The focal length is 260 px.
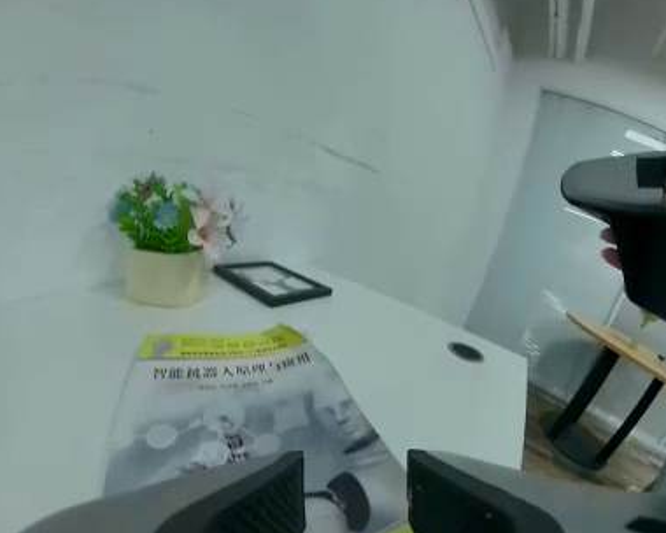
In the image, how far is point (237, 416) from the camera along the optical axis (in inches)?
7.03

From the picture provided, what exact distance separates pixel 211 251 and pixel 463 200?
1.821 meters

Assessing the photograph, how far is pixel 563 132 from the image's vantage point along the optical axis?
5.573 feet

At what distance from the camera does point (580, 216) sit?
165.8 cm

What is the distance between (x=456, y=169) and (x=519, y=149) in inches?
40.41

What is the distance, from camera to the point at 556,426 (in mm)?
1379

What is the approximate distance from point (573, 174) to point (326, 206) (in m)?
0.660

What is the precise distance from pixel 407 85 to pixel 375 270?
719 mm

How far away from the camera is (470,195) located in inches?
73.06

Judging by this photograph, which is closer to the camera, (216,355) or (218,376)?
(218,376)

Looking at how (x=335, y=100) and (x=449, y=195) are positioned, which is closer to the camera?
(x=335, y=100)

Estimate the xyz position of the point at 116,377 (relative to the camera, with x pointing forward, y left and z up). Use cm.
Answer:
(19.8, 20.6, -9.3)

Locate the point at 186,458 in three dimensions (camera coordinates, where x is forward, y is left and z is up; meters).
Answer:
(0.132, 0.099, -0.118)

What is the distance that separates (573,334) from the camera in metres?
1.671

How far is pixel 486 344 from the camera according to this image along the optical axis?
0.453 meters

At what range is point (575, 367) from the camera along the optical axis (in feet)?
5.374

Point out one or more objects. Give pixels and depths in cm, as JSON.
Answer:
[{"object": "book", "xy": [235, 400], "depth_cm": 19.4}]
